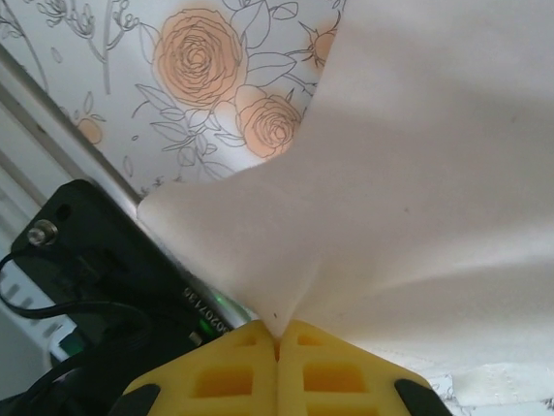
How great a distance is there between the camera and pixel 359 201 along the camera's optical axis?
15.5cm

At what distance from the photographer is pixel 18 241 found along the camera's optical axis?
0.643ft

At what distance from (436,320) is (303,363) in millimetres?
104

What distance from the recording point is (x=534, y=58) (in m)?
0.13

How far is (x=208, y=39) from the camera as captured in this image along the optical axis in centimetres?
15.0

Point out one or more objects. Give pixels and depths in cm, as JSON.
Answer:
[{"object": "cream-white t-shirt", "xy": [421, 162], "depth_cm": 14.6}]

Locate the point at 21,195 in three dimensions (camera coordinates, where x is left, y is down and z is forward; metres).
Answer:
(0.137, -0.007, 0.198)

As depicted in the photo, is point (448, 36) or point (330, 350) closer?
point (330, 350)

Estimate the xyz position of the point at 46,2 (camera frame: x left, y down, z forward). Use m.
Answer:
(0.100, -0.089, 0.158)

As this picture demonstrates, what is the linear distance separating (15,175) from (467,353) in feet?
0.77

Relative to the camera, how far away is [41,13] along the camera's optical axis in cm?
16.0

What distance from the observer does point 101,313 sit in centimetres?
20.1

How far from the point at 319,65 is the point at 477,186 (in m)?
0.08

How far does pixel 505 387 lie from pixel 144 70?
0.21 metres

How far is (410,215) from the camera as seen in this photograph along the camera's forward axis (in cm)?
15.2

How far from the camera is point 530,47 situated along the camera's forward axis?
12.5cm

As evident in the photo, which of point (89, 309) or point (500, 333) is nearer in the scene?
point (500, 333)

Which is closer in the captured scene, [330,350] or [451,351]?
[330,350]
